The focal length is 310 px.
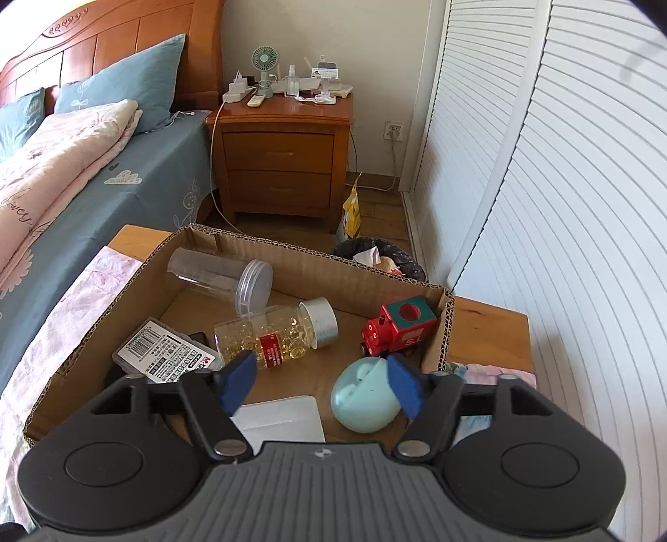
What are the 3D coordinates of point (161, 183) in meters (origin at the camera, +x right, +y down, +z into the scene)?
(-0.444, -0.281, 0.735)

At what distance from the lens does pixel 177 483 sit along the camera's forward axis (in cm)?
4.3

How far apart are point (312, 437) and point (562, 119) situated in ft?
1.663

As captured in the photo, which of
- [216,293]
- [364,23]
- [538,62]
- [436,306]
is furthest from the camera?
[364,23]

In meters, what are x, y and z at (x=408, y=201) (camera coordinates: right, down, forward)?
(0.392, -0.397, 1.385)

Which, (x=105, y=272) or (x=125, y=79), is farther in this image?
(x=125, y=79)

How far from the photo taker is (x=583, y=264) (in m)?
0.293

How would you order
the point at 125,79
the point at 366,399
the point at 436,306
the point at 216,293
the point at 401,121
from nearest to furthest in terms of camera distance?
1. the point at 366,399
2. the point at 436,306
3. the point at 216,293
4. the point at 125,79
5. the point at 401,121

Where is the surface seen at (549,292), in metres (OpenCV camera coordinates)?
(0.328, 0.008, 0.368)

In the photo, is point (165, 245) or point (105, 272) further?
point (105, 272)

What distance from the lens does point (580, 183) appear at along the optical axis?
28.9 centimetres

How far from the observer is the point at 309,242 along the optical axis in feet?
3.836

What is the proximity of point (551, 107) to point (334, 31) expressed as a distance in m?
0.976

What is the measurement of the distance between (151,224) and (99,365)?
2.042 ft

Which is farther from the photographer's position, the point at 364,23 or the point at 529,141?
the point at 364,23

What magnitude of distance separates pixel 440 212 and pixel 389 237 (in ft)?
0.973

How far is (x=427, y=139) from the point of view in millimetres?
1142

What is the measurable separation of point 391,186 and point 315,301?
1.343 meters

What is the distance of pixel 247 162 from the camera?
99.3 cm

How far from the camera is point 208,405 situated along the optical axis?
0.071m

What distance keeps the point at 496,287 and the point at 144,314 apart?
0.574 meters

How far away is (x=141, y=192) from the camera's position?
2.152ft

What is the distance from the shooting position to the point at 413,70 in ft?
3.318
